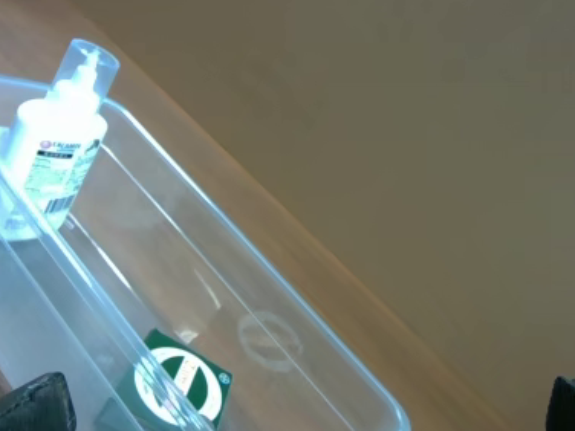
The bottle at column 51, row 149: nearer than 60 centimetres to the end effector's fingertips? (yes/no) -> Yes
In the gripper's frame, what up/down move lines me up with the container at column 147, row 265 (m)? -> Down: 0.120 metres
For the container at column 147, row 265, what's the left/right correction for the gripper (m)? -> Left: 0.138 metres
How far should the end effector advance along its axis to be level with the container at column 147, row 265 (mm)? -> Around 259 millimetres
